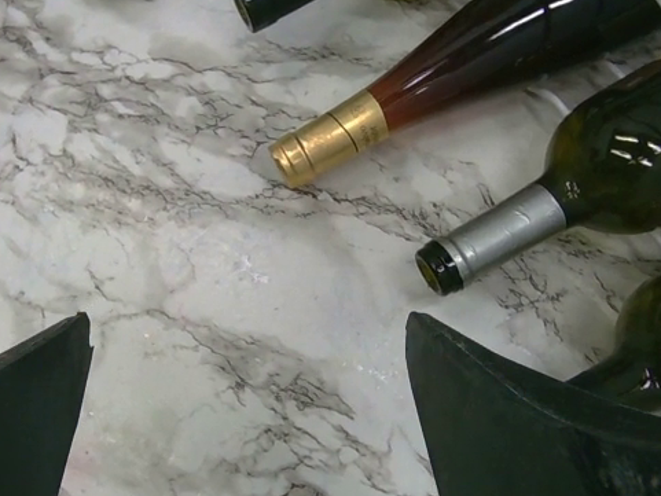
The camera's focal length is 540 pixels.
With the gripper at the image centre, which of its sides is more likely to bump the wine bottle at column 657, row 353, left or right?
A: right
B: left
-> A
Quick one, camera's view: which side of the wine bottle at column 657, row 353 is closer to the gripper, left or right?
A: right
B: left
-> B
